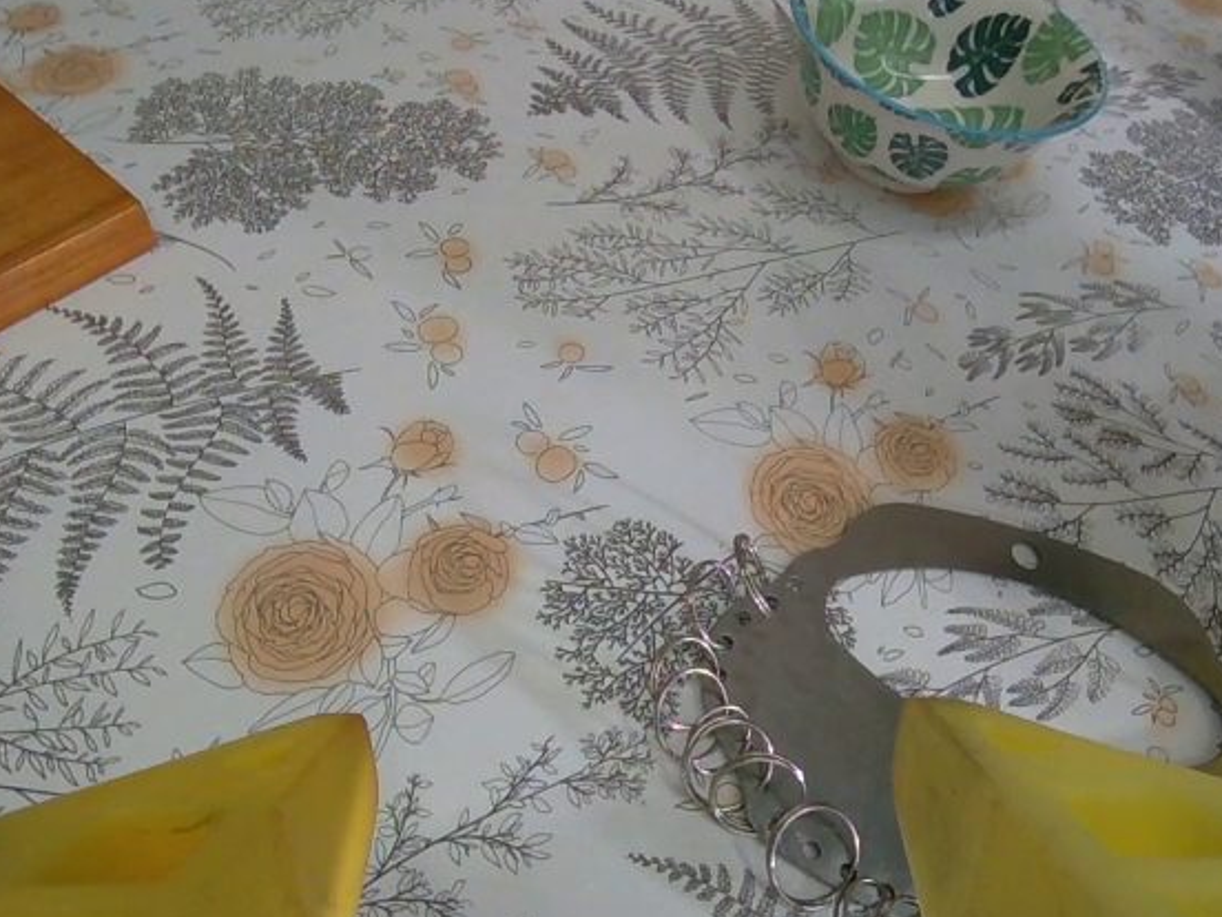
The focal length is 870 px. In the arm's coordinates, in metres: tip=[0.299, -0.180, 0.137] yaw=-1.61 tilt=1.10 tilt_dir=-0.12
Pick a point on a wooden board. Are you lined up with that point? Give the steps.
Wooden board: pixel (14, 220)
Going straight down, the gripper lands at: (548, 912)
Offset right in the image ≈ -0.169 m
Offset up in the image ≈ 0.176 m
Image right, in the arm's axes = (cos(yaw), sin(yaw)) = (cos(-1.61), sin(-1.61)) = (-0.039, -0.999)
Image up, in the arm's axes = (-sin(yaw), cos(yaw)) = (0.999, -0.039)
Move = offset right * image right + offset up * image up = -0.169 * (-0.039, -0.999) + 0.176 * (0.999, -0.039) = (0.182, 0.162) m
New position = tip + move = (0.299, -0.180) + (0.182, 0.162) = (0.481, -0.018) m
Length of the move = sqrt(0.182^2 + 0.162^2) = 0.244 m
Lined up (within 0.02 m)? 0.244 >= 0.02, so no
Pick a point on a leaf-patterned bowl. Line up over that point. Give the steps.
Leaf-patterned bowl: pixel (944, 67)
Going straight down, the gripper lands at: (548, 912)
Offset right in the image ≈ 0.154 m
Offset up in the image ≈ 0.319 m
Image right, in the arm's axes = (cos(yaw), sin(yaw)) = (cos(-1.61), sin(-1.61)) = (-0.039, -0.999)
Image up, in the arm's axes = (-sin(yaw), cos(yaw)) = (0.999, -0.039)
Move = offset right * image right + offset up * image up = 0.154 * (-0.039, -0.999) + 0.319 * (0.999, -0.039) = (0.313, -0.166) m
New position = tip + move = (0.299, -0.180) + (0.313, -0.166) = (0.612, -0.346) m
Length of the move = sqrt(0.313^2 + (-0.166)^2) = 0.354 m
Lined up already (within 0.02 m)? 0.354 >= 0.02, so no
